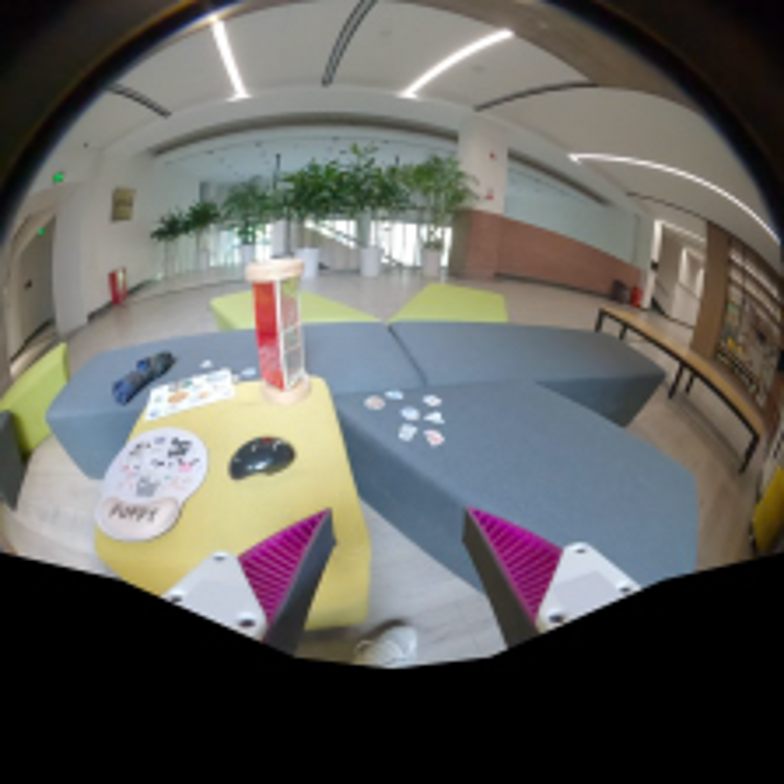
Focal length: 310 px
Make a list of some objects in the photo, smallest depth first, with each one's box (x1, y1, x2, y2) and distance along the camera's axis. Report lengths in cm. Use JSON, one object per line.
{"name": "yellow ottoman", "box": [94, 378, 371, 630], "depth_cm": 32.0}
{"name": "black computer mouse", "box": [228, 438, 294, 480], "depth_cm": 40.3}
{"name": "blue upholstered bench", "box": [336, 382, 700, 592], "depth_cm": 52.3}
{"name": "sticker sheet", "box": [144, 368, 234, 420], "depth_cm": 55.1}
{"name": "blue upholstered bench", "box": [392, 322, 665, 427], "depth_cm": 88.9}
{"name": "yellow ottoman", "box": [210, 290, 378, 332], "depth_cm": 114.7}
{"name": "yellow ottoman", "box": [388, 284, 508, 322], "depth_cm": 142.9}
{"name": "green potted plant", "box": [280, 161, 343, 276], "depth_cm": 316.1}
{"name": "green potted plant", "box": [340, 144, 410, 276], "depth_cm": 341.2}
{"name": "green potted plant", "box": [402, 154, 480, 276], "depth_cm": 352.4}
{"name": "green potted plant", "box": [150, 210, 186, 276], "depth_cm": 430.5}
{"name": "green potted plant", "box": [186, 200, 220, 270], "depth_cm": 448.9}
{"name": "green potted plant", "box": [220, 178, 273, 262], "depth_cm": 473.3}

